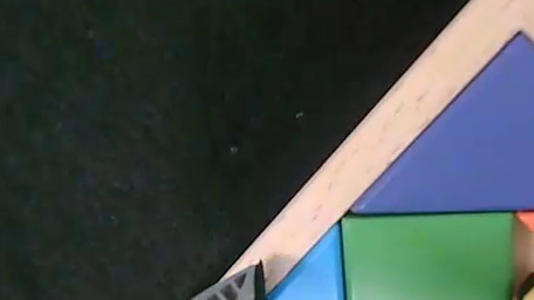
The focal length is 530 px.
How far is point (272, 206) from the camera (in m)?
0.123
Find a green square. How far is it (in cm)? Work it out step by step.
Location: (430, 278)
Opposite edges: (347, 289), (511, 289)
Apparent span = 511 − 347 = 164 px
Physical span ≈ 3.6 cm
Distance = focal length × physical span ÷ apparent span = 530 × 3.6 ÷ 164 = 11.6 cm
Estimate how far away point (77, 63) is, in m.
0.121
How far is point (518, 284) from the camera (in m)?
0.121
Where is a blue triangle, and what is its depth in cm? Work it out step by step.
Location: (524, 143)
Opposite edges: (510, 41), (514, 210)
Apparent span = √((514 − 510)² + (210 − 41)²) = 169 px
Physical span ≈ 3.4 cm
Distance = focal length × physical span ÷ apparent span = 530 × 3.4 ÷ 169 = 10.7 cm
